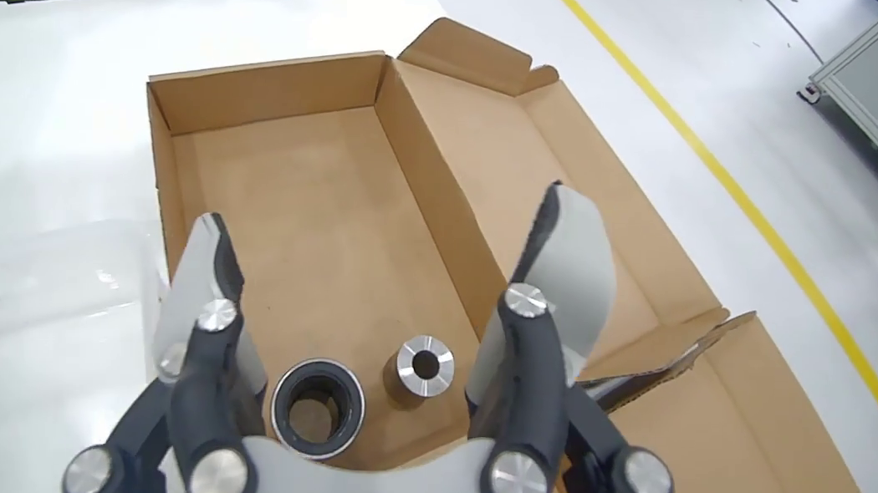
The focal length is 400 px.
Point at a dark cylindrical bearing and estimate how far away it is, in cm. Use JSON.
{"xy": [317, 405], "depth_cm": 27.2}
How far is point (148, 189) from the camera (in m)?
0.339
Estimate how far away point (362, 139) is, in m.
0.399
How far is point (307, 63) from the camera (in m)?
0.353
